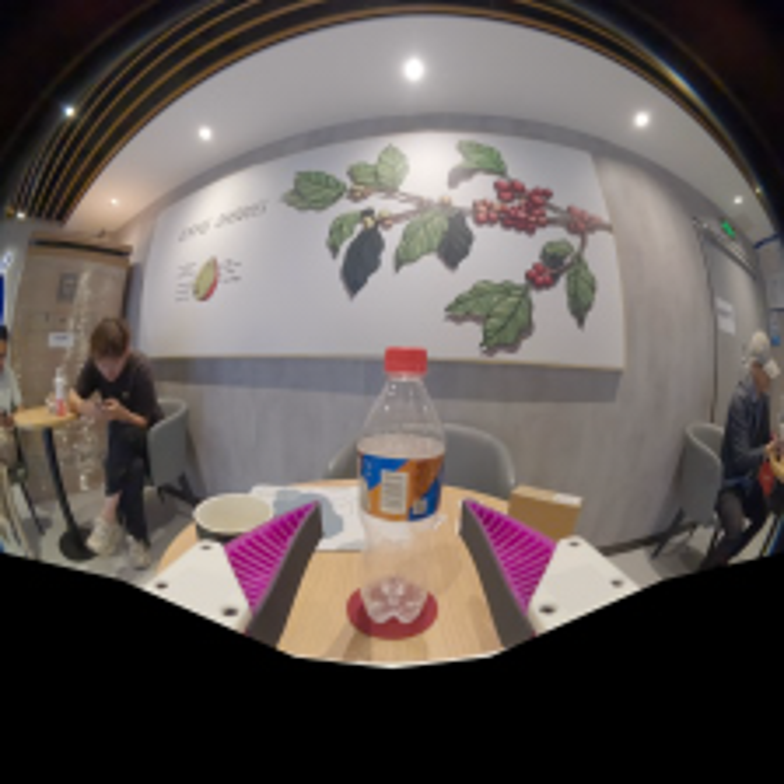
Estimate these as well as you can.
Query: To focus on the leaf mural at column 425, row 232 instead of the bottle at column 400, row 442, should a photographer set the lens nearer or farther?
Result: farther
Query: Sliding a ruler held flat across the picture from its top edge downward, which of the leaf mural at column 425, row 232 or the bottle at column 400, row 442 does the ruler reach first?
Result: the leaf mural
